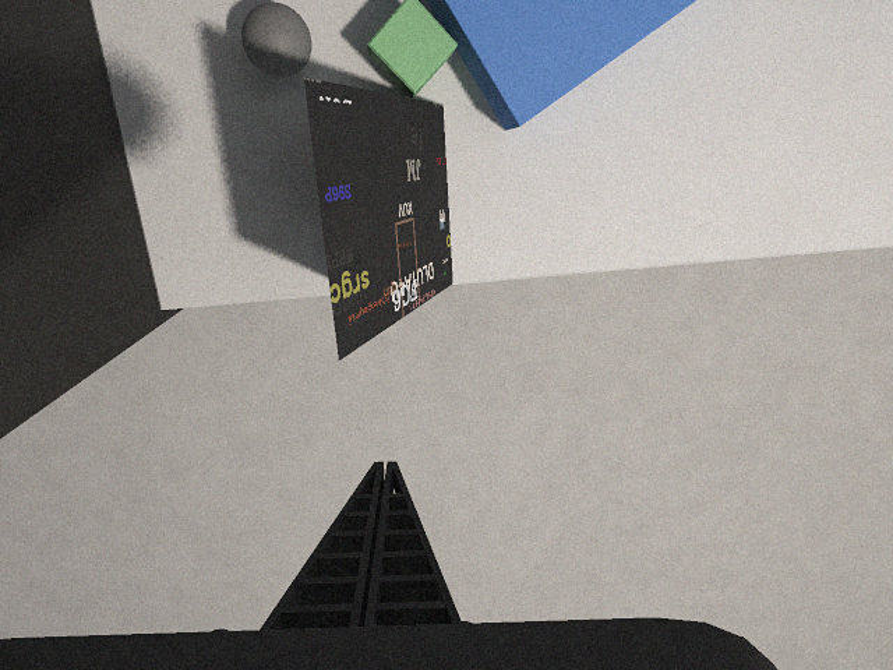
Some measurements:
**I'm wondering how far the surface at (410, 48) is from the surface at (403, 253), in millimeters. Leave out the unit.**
128

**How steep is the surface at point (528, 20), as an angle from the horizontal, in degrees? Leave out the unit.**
0

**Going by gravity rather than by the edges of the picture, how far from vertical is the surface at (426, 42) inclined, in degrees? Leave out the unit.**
90

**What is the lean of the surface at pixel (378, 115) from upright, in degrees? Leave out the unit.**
25

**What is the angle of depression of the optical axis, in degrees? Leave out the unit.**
72

